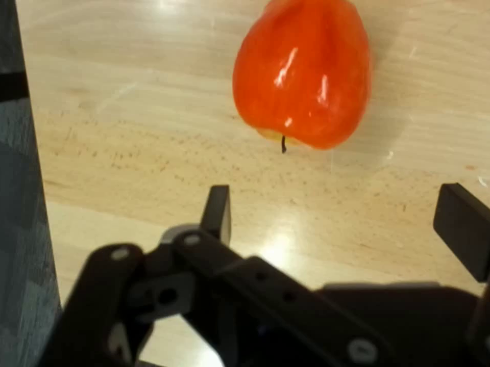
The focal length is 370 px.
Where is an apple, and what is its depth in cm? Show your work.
Location: (302, 74)
Endpoints: (232, 76), (371, 76)
Apparent size = 371 - 232 = 139 px
Actual size ~ 7.3 cm
Depth = focal length * actual size / apparent size = 370 * 7.3 / 139 = 19.4 cm
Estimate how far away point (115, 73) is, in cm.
28.5
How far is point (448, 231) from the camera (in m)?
0.15
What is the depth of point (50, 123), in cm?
31.6
